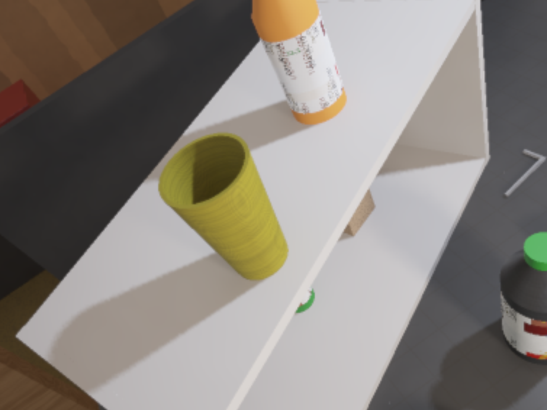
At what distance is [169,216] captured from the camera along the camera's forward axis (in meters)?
0.477

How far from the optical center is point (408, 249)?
64.3cm

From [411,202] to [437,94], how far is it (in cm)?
14.4

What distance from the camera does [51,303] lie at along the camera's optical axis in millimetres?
459

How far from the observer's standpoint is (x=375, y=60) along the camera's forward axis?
1.689ft

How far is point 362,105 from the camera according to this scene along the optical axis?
47.9cm

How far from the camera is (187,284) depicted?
1.360 ft

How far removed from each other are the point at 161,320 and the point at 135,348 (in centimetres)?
2.9

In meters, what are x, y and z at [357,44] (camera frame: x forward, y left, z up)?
(0.543, -0.090, 0.173)

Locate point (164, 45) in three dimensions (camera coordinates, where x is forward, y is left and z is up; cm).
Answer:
(71.7, 15.7, 23.0)

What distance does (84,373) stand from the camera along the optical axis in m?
0.394

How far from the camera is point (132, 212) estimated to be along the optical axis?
0.501 metres

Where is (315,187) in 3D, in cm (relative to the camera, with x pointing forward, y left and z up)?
(43.3, -3.6, 1.5)

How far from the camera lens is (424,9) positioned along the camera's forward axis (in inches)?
21.23
